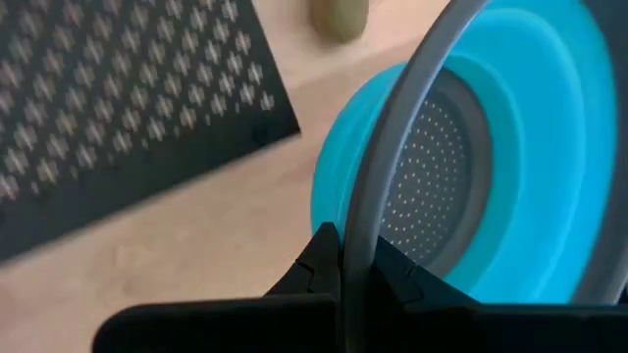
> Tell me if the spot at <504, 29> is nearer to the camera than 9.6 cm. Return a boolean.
false
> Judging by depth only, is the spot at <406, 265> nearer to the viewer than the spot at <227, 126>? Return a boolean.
true
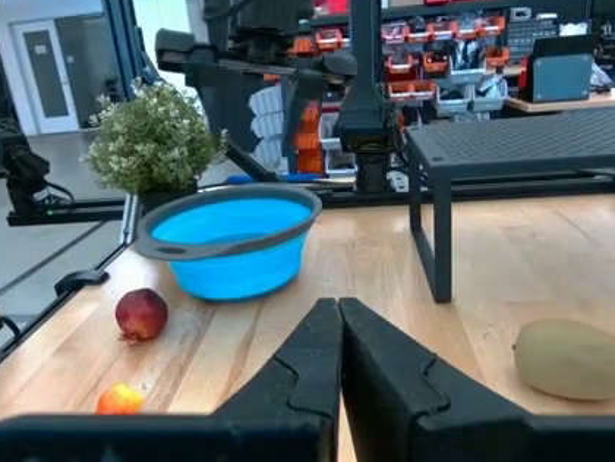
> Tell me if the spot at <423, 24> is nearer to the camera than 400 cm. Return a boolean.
true
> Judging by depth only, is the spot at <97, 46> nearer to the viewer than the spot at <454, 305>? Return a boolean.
false
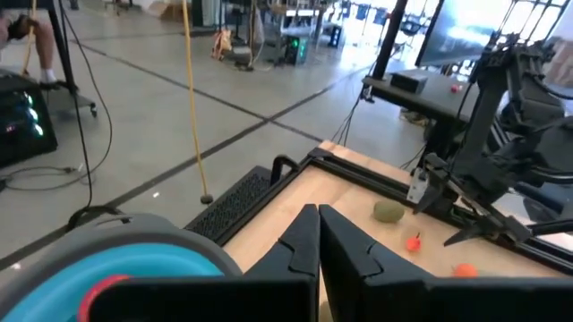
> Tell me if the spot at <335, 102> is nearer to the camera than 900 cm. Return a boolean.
true
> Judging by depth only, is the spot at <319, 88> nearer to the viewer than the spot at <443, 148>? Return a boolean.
false
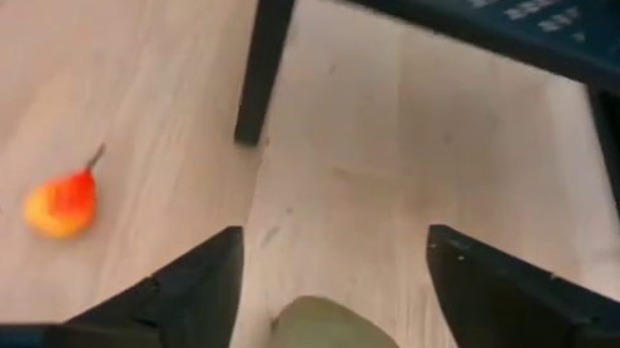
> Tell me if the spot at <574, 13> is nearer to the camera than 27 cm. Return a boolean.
true
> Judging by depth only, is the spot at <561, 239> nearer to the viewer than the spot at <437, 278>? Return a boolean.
false
